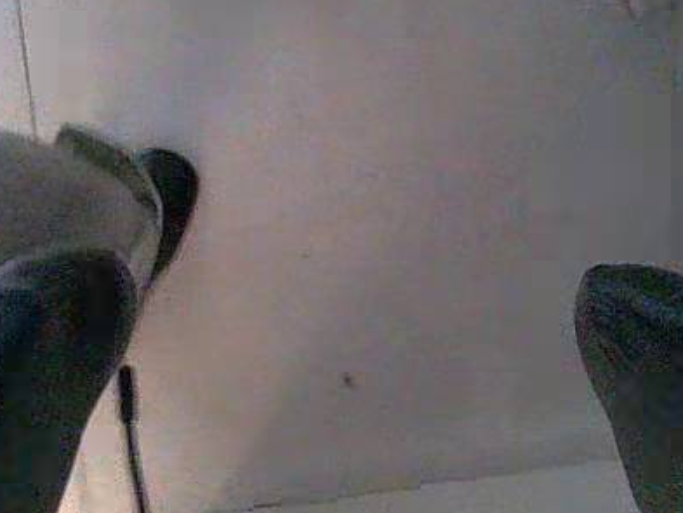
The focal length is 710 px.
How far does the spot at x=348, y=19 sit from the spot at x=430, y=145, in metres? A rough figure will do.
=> 0.13
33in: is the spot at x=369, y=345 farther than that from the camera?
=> no
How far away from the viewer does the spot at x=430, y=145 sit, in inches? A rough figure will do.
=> 25
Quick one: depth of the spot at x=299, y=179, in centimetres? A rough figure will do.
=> 62
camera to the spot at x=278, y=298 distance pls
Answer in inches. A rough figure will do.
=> 25
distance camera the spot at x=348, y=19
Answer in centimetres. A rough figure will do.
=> 60
